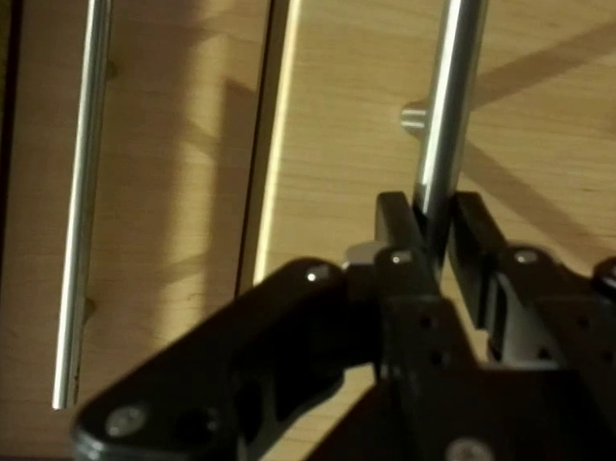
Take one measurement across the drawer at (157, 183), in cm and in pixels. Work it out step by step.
Real span: about 12.2 cm
Endpoints: (7, 168), (247, 192)
Apparent span = sqrt((247 - 7)^2 + (192 - 168)^2) = 241 px
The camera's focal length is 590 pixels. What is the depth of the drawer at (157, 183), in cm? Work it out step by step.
Distance from the camera = focal length * real span / apparent span = 590 * 12.2 / 241 = 29.9 cm
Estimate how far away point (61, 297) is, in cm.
31.7
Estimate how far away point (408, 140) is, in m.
0.186
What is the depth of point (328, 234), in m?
0.188
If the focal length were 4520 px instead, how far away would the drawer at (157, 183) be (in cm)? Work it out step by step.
Distance from the camera = focal length * real span / apparent span = 4520 * 12.2 / 241 = 228.8 cm
